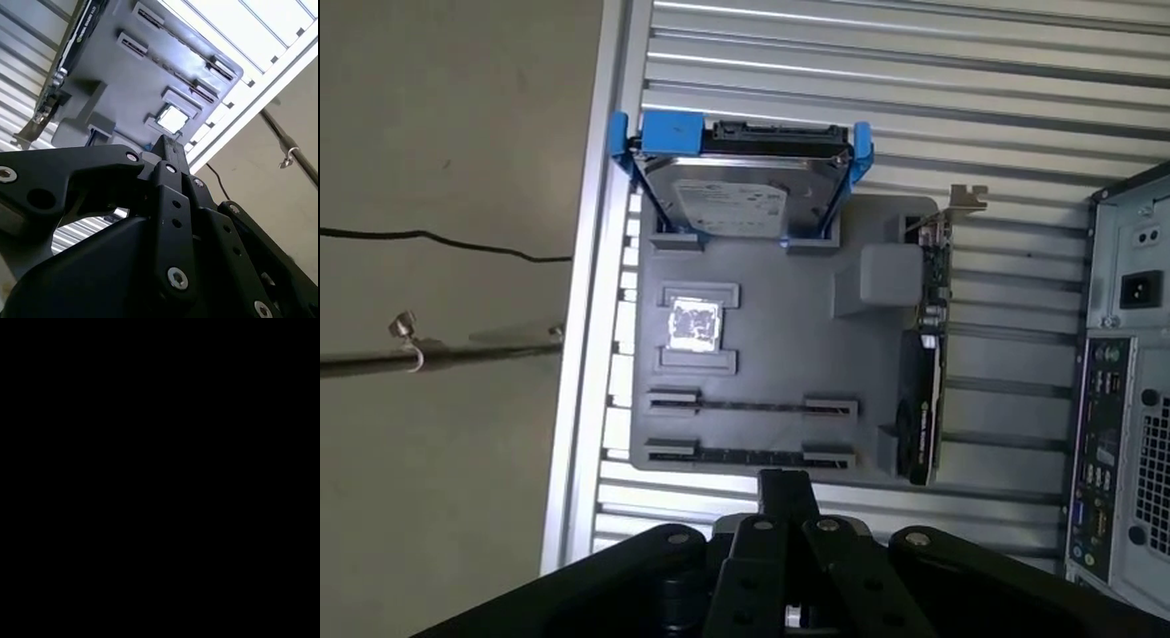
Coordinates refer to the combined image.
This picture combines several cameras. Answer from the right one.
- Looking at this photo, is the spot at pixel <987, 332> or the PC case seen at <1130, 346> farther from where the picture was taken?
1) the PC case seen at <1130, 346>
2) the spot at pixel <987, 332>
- 2) the spot at pixel <987, 332>
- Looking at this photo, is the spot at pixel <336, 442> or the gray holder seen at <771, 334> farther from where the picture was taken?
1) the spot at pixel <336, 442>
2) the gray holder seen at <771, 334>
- 1) the spot at pixel <336, 442>
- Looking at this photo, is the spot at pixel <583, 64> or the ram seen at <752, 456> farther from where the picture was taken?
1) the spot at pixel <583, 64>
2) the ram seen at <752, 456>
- 1) the spot at pixel <583, 64>
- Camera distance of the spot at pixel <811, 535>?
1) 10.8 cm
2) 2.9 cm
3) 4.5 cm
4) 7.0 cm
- 1) 10.8 cm
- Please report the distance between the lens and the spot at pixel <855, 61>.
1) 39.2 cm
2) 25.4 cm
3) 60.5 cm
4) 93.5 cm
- 1) 39.2 cm
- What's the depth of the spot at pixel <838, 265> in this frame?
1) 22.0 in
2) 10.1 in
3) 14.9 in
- 3) 14.9 in
